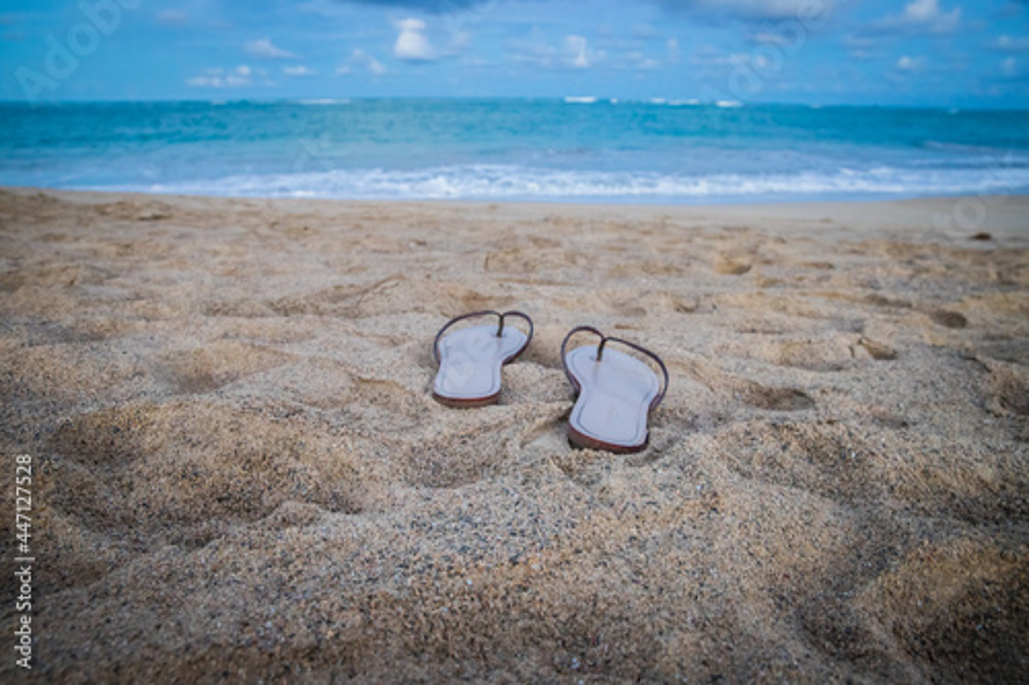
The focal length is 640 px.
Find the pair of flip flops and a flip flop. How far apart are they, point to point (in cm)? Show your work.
Pair of flip flops: at (583, 367), depth: about 64.8 cm
Flip flop: at (612, 393), depth: about 59.4 cm
Gap in the image plane: about 3.1 cm
Depth gap = 64.8 - 59.4 = 5.4 cm
Straight-line distance = sqrt(gap in the image plane^2 + depth gap^2) = sqrt(3.1^2 + 5.4^2) = 6.2 cm
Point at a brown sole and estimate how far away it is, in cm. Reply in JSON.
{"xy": [604, 445], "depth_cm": 51.6}
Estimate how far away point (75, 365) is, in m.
0.580
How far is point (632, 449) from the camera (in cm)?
51.8
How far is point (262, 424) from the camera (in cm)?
51.1
